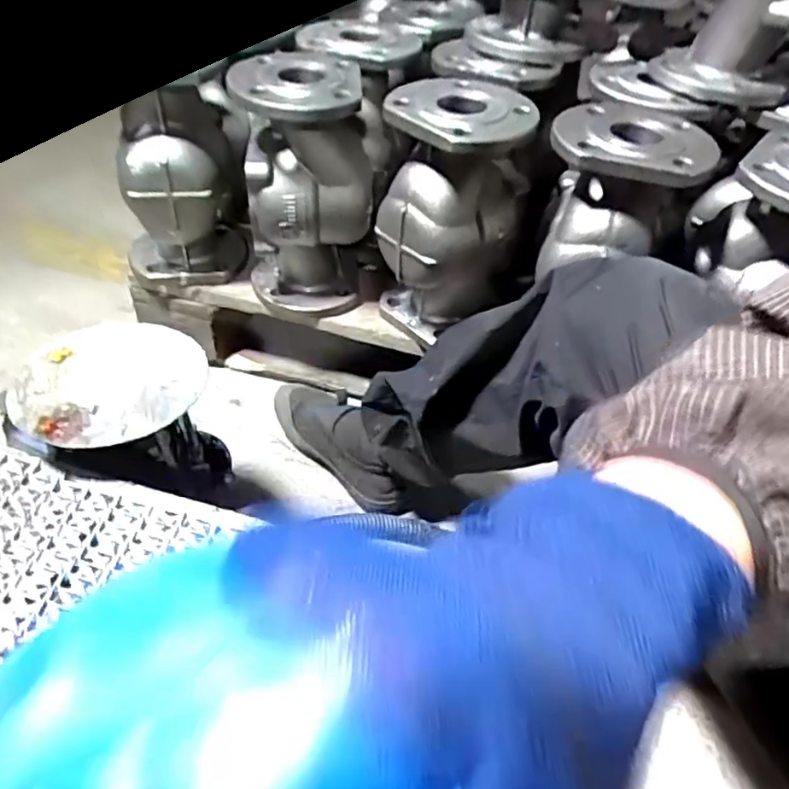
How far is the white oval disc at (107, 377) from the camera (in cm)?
56.1
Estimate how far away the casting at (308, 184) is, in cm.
72.3
